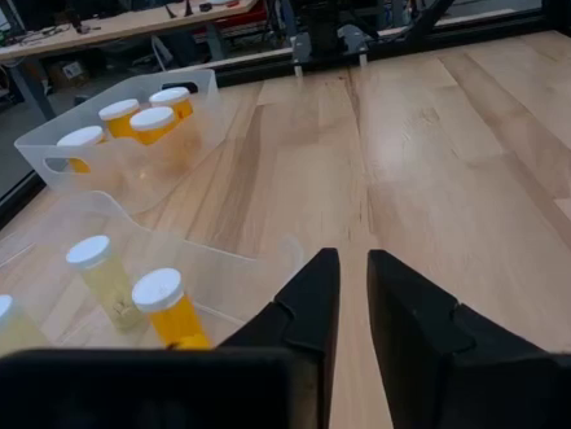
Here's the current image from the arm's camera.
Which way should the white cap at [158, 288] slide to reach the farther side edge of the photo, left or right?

right

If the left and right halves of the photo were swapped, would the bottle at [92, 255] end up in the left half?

no

